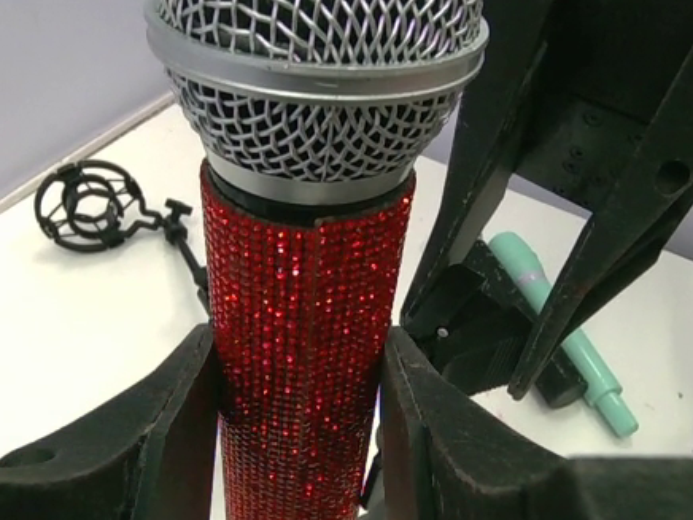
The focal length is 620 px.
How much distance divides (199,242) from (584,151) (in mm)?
501

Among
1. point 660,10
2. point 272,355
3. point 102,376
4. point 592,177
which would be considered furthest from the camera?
point 102,376

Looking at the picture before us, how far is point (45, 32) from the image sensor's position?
2.101ft

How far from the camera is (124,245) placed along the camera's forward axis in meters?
0.63

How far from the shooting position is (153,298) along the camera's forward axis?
58.9 cm

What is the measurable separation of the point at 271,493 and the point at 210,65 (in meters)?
0.10

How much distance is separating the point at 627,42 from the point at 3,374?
51.5 cm

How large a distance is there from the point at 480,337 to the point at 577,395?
41.4 cm

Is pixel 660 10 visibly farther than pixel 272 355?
Yes

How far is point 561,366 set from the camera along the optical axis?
1.822ft

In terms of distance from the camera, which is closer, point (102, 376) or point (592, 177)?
point (592, 177)

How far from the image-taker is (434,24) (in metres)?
0.08

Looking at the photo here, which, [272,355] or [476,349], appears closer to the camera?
[272,355]

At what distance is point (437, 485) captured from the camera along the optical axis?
0.07 meters

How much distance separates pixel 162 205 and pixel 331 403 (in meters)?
0.60

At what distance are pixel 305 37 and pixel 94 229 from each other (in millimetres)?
604

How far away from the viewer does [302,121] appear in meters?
0.09

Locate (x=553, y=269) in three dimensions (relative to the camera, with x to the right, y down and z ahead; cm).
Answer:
(23.2, 1.1, 70.1)

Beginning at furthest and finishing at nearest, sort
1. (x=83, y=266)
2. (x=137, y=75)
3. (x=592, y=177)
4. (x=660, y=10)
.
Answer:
(x=137, y=75)
(x=83, y=266)
(x=592, y=177)
(x=660, y=10)

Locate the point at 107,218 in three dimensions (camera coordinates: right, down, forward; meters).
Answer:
(-0.238, -0.041, 0.613)

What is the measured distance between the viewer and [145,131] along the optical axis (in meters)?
0.79

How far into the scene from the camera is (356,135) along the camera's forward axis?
0.290 feet

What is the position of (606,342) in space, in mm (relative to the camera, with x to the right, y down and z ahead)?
(260, 83, 627)
